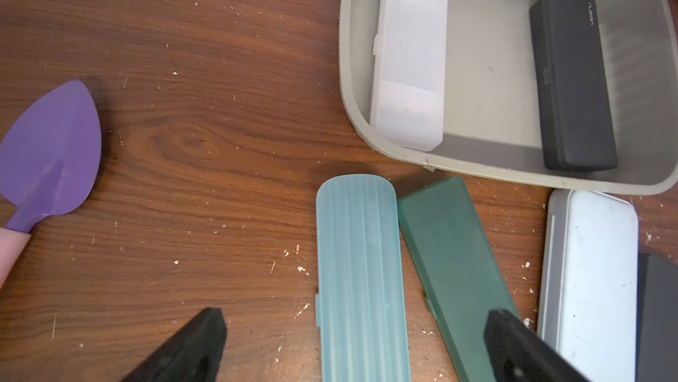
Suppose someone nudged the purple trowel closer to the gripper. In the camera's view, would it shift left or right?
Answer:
Right.
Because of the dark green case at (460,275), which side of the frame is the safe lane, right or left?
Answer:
Left.
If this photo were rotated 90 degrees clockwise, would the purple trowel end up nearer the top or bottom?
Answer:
Top.
